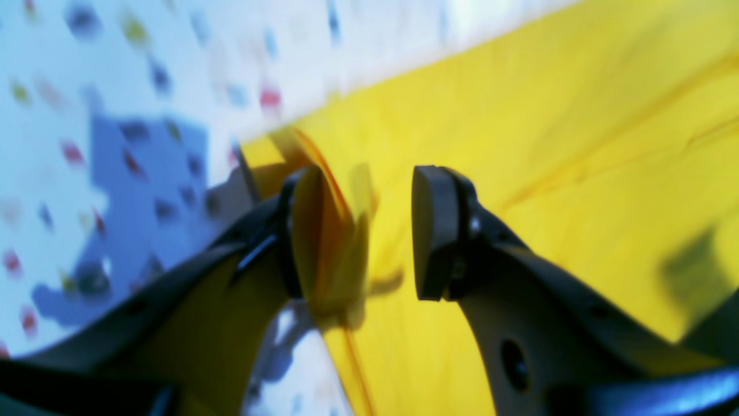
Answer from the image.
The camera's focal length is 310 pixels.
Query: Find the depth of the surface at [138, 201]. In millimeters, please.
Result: 143 millimeters
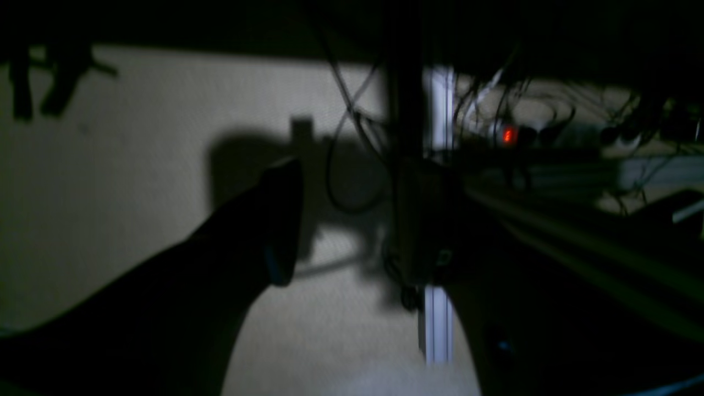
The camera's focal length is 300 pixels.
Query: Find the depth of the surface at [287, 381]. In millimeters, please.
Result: 765 millimeters
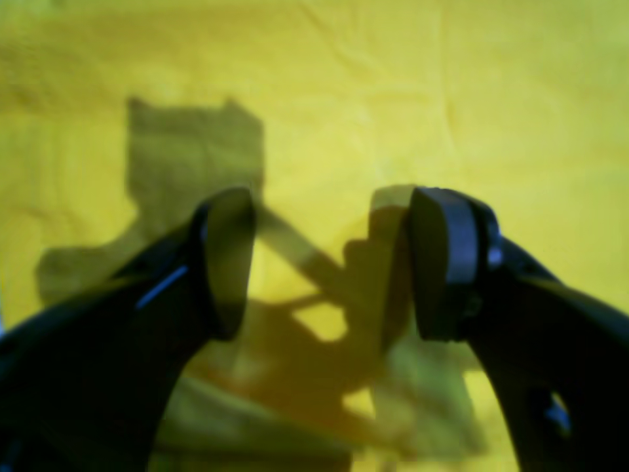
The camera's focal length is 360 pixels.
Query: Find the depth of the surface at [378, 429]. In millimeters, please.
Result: 116 millimeters
